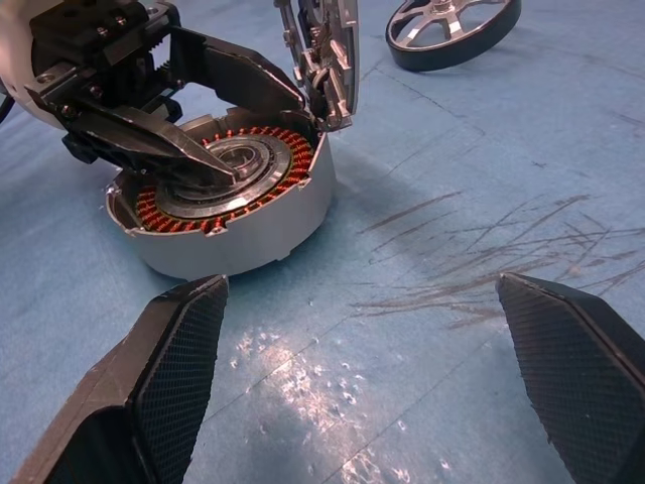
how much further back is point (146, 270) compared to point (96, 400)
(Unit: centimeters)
12.4
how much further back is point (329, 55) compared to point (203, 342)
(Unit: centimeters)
5.5
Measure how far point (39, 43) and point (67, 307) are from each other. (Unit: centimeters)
11.0
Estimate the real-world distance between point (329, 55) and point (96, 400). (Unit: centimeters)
12.7
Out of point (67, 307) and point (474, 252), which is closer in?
point (474, 252)
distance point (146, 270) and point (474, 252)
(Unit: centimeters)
14.1
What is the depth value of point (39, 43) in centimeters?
15.7
